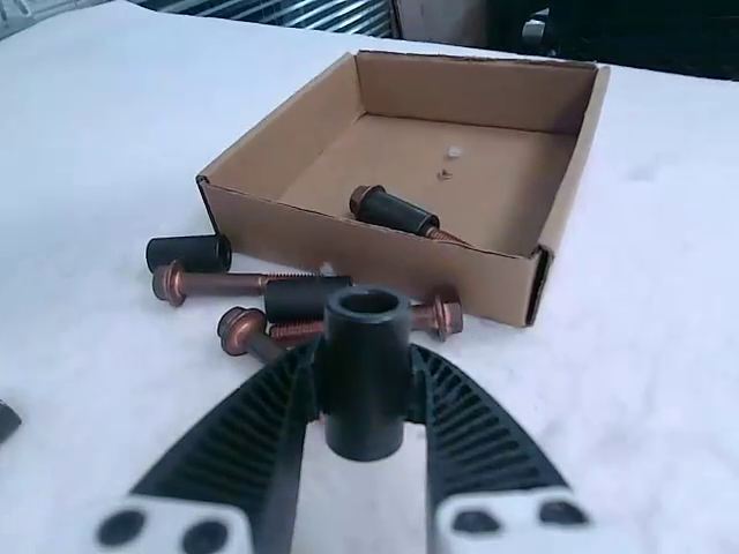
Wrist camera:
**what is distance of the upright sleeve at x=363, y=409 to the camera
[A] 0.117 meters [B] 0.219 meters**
A

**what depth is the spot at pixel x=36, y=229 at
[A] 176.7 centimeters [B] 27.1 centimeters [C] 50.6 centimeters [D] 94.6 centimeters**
B

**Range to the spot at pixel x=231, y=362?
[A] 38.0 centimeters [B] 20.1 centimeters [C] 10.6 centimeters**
B

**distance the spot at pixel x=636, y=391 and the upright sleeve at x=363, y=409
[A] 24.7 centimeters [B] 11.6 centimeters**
B

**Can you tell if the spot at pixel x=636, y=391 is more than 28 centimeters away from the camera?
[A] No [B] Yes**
A

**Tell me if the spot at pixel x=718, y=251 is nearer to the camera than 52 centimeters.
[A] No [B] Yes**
B

